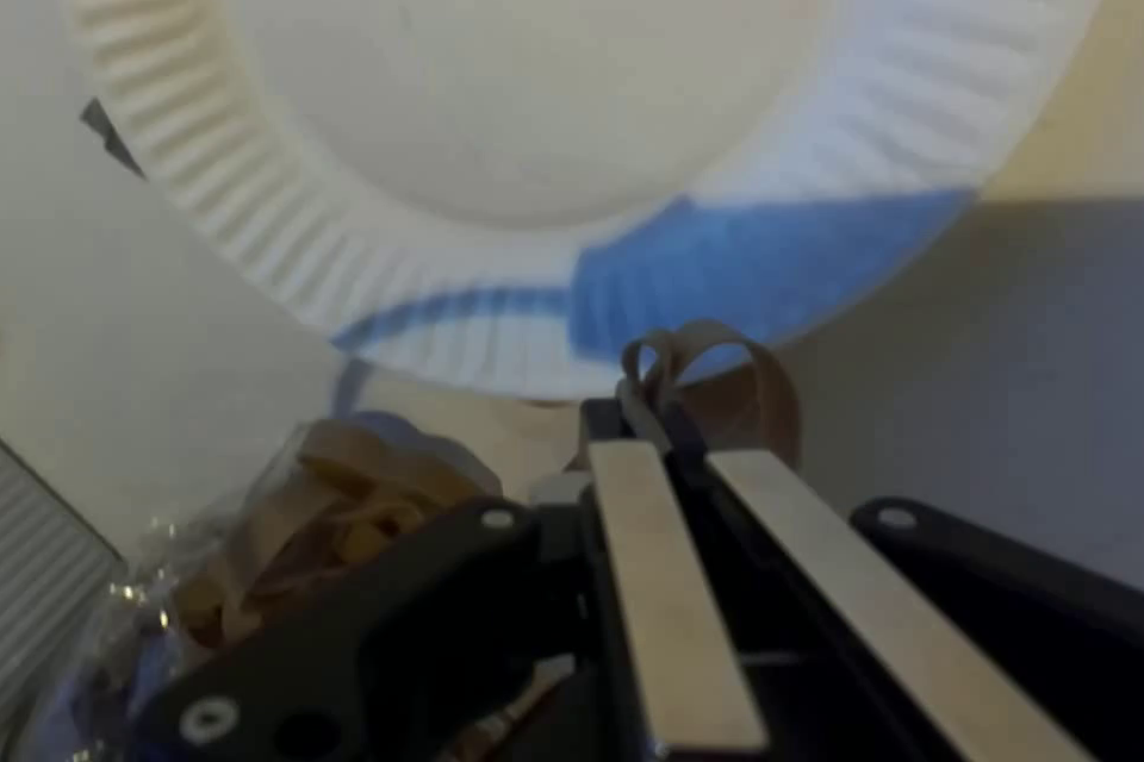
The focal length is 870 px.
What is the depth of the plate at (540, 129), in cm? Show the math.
Real span ~ 19.9 cm
Edges: (131, 151), (1009, 151)
Span in the image = 1009 - 131 = 878 px
Distance = focal length * real span / span in the image = 870 * 19.9 / 878 = 19.7 cm
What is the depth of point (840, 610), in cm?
9.4
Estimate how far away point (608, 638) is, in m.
0.095
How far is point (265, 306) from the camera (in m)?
0.261
